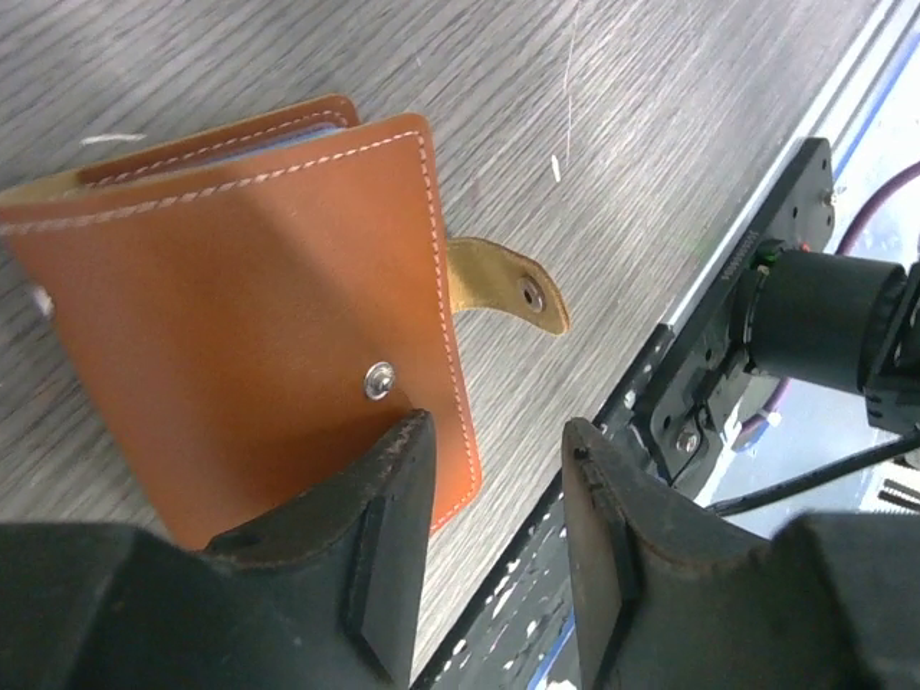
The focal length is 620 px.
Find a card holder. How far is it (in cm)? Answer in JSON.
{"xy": [247, 266], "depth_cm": 10.3}
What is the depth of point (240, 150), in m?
0.12
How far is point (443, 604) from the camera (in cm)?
20.9
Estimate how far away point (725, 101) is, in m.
0.27
